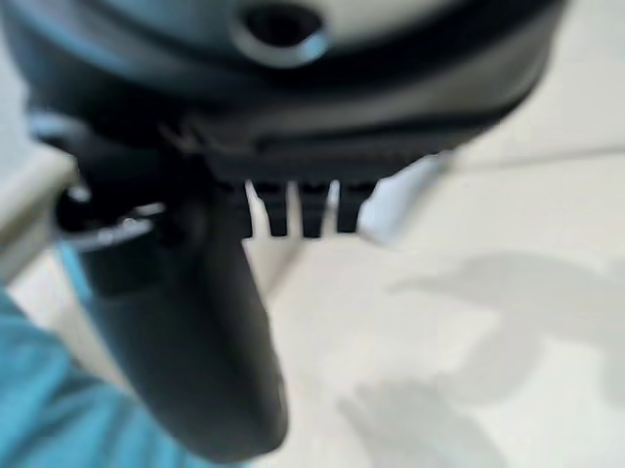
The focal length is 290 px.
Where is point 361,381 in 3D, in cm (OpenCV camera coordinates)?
(5.7, 15.7, 33.4)

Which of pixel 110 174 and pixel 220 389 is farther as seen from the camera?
pixel 220 389

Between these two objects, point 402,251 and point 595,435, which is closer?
point 595,435

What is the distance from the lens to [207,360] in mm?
76

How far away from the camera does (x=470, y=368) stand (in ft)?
0.89

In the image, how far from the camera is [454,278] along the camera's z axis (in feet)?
1.13

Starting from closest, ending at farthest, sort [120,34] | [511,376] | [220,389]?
[120,34]
[220,389]
[511,376]

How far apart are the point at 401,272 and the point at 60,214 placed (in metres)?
0.38

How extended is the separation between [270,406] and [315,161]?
8.1 centimetres

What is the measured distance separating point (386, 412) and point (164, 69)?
33.3 centimetres

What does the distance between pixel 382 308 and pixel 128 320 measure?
0.35m

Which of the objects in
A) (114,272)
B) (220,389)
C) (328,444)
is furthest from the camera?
(328,444)

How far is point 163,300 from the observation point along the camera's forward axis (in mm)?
65

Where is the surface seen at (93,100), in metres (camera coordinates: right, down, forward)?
(-0.035, -0.023, 0.047)

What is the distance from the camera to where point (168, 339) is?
70 mm

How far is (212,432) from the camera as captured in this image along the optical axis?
3.61 inches

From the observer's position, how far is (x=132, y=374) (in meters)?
0.08

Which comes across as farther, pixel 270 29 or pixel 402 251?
pixel 402 251

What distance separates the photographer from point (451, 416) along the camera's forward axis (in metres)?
0.26

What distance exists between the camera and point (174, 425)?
0.09 meters

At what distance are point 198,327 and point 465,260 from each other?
1.144 feet

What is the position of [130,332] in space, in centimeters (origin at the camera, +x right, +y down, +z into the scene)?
(-4.1, 2.0, 6.7)

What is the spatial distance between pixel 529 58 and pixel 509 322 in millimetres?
290
